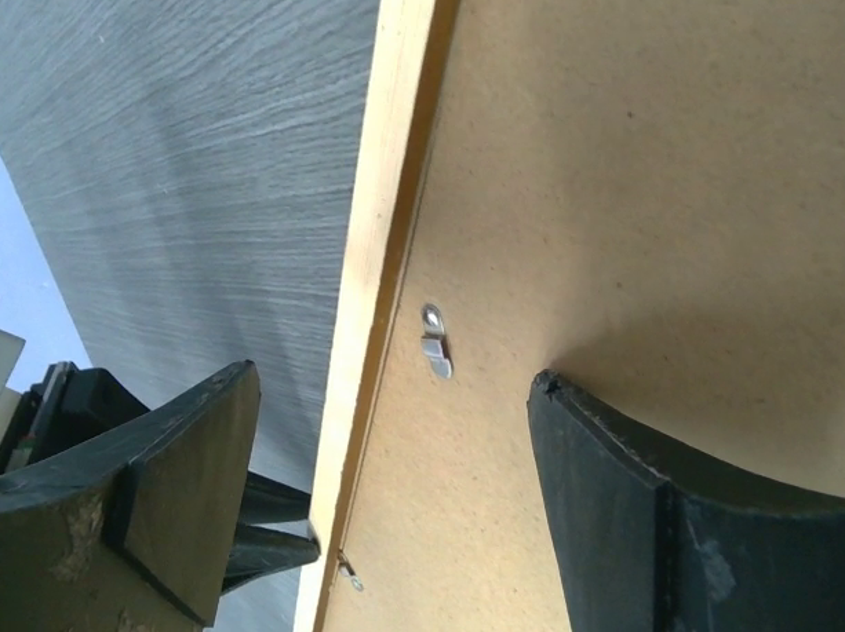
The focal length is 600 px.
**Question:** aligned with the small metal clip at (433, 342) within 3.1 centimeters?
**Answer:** Yes

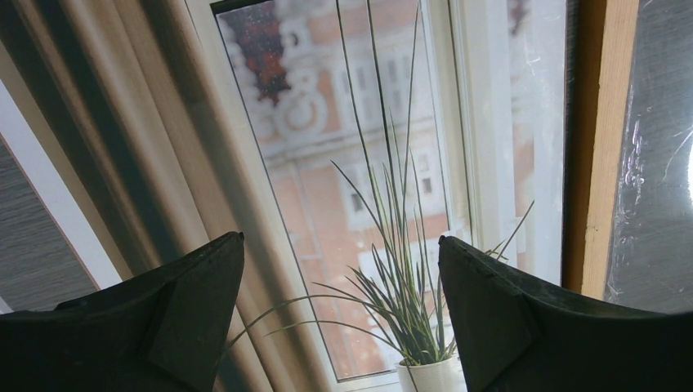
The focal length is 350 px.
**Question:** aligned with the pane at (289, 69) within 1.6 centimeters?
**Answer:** No

